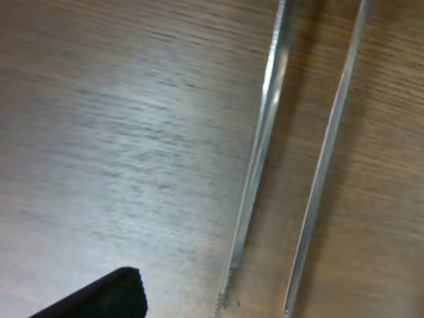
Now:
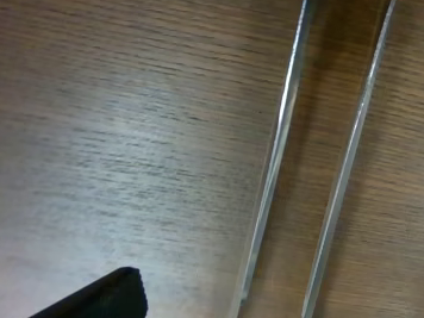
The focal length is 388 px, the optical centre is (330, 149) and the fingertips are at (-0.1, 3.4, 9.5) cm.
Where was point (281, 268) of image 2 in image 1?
[271, 237]
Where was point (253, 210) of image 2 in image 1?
[243, 180]
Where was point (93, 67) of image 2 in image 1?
[97, 31]
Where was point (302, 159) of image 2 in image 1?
[291, 130]
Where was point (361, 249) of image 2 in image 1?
[347, 222]
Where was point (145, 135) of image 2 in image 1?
[145, 99]
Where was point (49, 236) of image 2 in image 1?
[57, 193]
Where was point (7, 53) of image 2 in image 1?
[18, 14]
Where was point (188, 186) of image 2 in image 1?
[184, 151]
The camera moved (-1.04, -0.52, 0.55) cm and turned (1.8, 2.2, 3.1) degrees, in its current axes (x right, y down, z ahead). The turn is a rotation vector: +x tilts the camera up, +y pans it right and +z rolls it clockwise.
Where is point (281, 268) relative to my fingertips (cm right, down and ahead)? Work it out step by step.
Same point in image 1: (271, 237)
Lens distortion: small
Without the rotation = (271, 237) rotated by (-1.8, -2.2, -3.1) degrees = (260, 254)
Parallax in x = 260 - 281 = -21 px
Pixels from centre = 260 - 330 = -70 px
Depth = (focal length * move right - pixels from centre * move ahead) / parallax = (388 * (-1.04) - (-70) * 0.55) / (-21) = (-403.52 - (-38.5)) / (-21) = -365.02 / (-21) = 17.4 cm
Right of the camera = (x - centre x) * depth / focal length = (281 - 330) * 17.4 / 388 = -2.2 cm
Down from the camera = (y - centre y) * depth / focal length = (268 - 149) * 17.4 / 388 = 5.3 cm
From the fingertips = (right, down, depth) - fingertips = (-2.2, 5.3, 17.4) - (-0.1, 3.4, 9.5) = (-2.1, 1.9, 7.9) cm
If I closed now, would that point be between the fingertips? no
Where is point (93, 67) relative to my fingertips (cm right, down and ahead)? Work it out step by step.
Same point in image 1: (97, 31)
Lens distortion: small
Without the rotation = (97, 31) rotated by (-1.8, -2.2, -3.1) degrees = (73, 55)
Parallax in x = 73 - 93 = -20 px
Pixels from centre = 73 - 330 = -257 px
Depth = (focal length * move right - pixels from centre * move ahead) / parallax = (388 * (-1.04) - (-257) * 0.55) / (-20) = (-403.52 - (-141.35)) / (-20) = -262.17 / (-20) = 13.1 cm
Right of the camera = (x - centre x) * depth / focal length = (93 - 330) * 13.1 / 388 = -8.0 cm
Down from the camera = (y - centre y) * depth / focal length = (67 - 149) * 13.1 / 388 = -2.8 cm
From the fingertips = (right, down, depth) - fingertips = (-8.0, -2.8, 13.1) - (-0.1, 3.4, 9.5) = (-7.9, -6.2, 3.6) cm
If I closed now, would that point be between the fingertips? no
